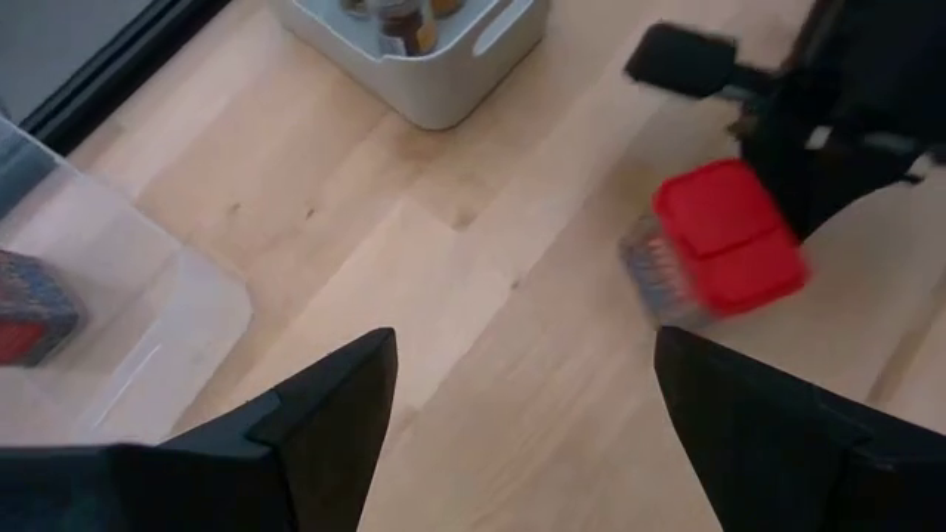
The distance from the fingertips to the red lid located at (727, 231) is 143 mm.
